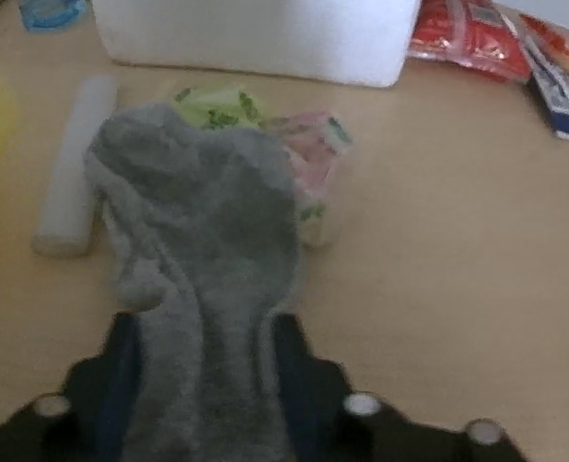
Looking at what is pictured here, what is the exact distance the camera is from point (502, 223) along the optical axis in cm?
17.7

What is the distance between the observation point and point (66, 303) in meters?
0.131

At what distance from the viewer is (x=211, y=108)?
0.520 ft

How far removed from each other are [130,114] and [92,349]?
0.083 metres

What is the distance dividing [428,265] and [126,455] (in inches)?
4.89

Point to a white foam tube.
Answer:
[77,168]

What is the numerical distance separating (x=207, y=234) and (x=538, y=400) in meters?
0.137

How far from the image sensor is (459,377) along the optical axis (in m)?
0.133

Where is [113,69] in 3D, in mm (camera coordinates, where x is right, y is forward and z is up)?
(-96, 217, 93)

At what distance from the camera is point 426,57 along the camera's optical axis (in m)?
0.240

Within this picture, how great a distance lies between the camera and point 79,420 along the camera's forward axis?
6.9 centimetres

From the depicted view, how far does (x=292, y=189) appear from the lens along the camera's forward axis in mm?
134

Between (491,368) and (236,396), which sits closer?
(236,396)

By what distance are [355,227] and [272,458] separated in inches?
3.67

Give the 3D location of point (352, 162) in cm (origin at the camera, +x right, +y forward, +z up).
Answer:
(3.1, 18.7, 3.0)

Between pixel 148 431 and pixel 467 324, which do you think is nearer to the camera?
pixel 148 431

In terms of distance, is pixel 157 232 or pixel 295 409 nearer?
pixel 295 409

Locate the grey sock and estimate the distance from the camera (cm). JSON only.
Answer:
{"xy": [198, 230], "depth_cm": 13.6}

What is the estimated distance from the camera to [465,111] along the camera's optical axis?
22.5 centimetres
